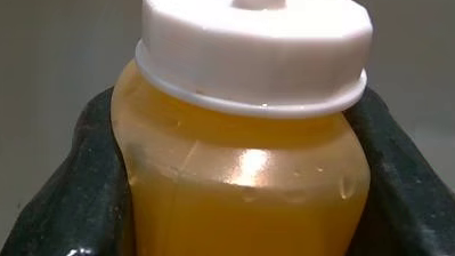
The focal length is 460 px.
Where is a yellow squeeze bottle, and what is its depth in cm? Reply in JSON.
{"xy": [245, 161], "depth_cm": 5.8}
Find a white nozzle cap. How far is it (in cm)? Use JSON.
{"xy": [256, 41], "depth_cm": 5.6}
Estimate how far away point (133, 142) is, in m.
0.06
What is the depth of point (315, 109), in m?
0.06
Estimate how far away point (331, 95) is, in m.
0.06
